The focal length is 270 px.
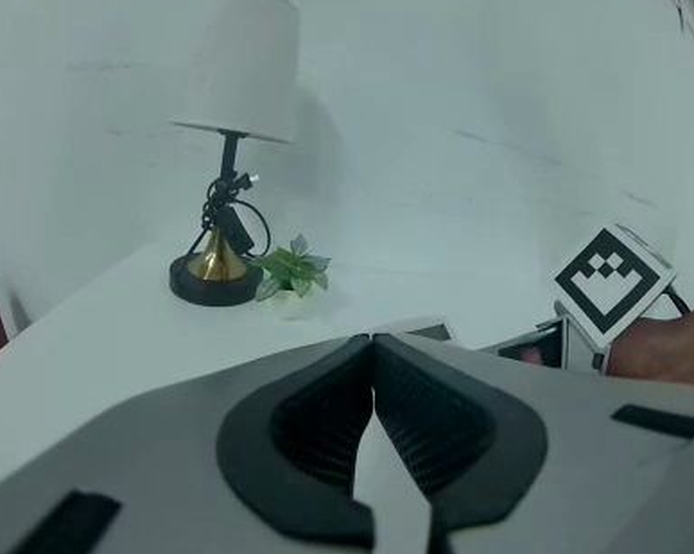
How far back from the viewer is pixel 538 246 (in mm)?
598

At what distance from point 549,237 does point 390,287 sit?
47.2 cm

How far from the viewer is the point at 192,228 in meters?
0.45

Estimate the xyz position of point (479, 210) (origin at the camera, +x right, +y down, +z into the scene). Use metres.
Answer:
(0.285, -0.133, 0.528)

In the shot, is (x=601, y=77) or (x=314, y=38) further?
(x=601, y=77)

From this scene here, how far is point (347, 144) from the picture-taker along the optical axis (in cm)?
43.2

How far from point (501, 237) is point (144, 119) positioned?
76.4 centimetres

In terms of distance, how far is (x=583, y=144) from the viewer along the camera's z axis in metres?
0.51

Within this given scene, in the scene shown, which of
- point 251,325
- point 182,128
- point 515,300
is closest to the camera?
point 251,325

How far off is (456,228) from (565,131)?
40.7 centimetres

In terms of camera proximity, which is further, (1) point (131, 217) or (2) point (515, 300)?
(2) point (515, 300)

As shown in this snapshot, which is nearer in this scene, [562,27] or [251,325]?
[251,325]

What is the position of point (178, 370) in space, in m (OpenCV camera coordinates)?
(-0.152, 0.091, 0.231)

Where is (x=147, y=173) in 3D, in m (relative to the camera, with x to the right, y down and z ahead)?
(-0.356, -0.164, 0.396)

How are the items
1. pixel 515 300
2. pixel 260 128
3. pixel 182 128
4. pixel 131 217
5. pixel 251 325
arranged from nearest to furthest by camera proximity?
pixel 260 128 < pixel 251 325 < pixel 182 128 < pixel 131 217 < pixel 515 300

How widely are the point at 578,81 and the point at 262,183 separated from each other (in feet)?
2.71

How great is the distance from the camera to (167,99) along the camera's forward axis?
0.35 metres

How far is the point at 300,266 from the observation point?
0.32 metres

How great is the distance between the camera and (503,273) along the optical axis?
59.9 centimetres

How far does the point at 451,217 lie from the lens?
522mm

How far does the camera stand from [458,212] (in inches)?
20.48

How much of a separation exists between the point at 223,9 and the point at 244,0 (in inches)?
1.07

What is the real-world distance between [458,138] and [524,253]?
34.1cm
